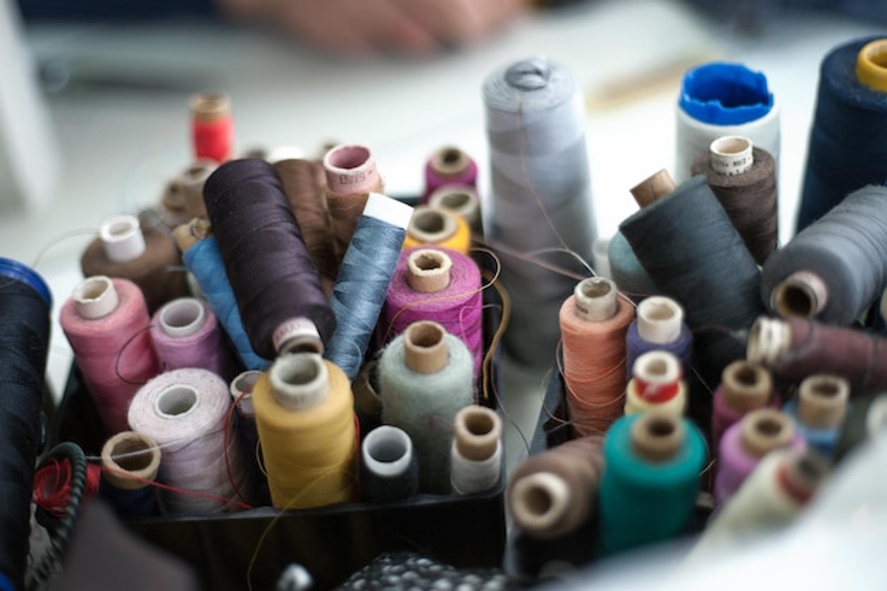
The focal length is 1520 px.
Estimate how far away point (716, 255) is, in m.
0.654
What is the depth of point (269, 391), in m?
0.631
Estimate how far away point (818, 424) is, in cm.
57.5
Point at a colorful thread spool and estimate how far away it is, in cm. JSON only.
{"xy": [366, 279], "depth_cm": 68.9}
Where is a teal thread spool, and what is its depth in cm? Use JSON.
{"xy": [648, 481], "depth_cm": 56.4}
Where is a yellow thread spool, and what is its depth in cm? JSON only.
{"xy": [306, 431], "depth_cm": 62.6}
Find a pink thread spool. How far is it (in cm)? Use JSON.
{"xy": [111, 343], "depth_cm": 72.2}
